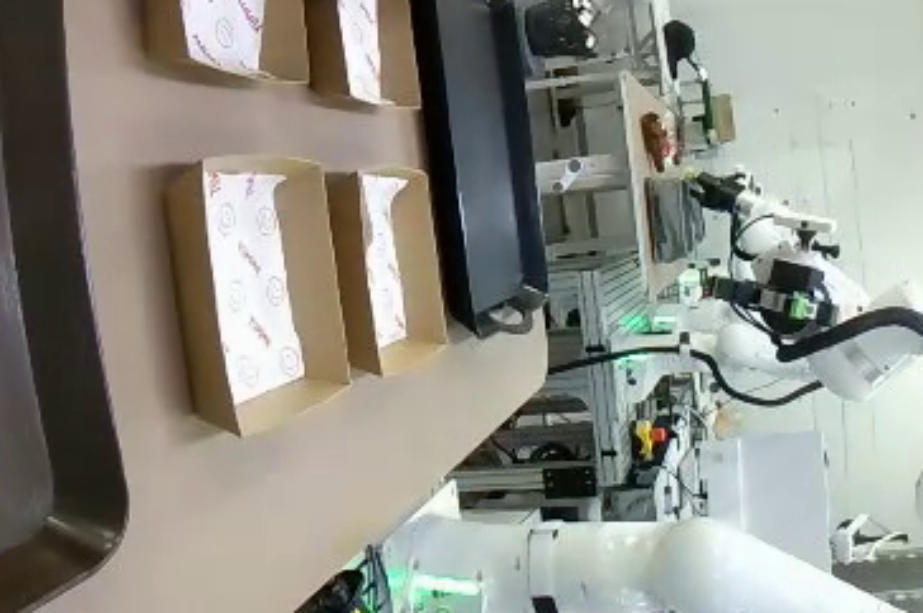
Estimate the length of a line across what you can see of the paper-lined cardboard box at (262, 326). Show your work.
Physical size: about 15.4 cm
Edges: (242, 157), (274, 426)
Size in the image = sqrt((274 - 242)^2 + (426 - 157)^2) = 271 px
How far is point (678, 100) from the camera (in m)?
3.747
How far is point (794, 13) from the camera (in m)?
4.172
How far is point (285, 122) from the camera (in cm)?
57.0
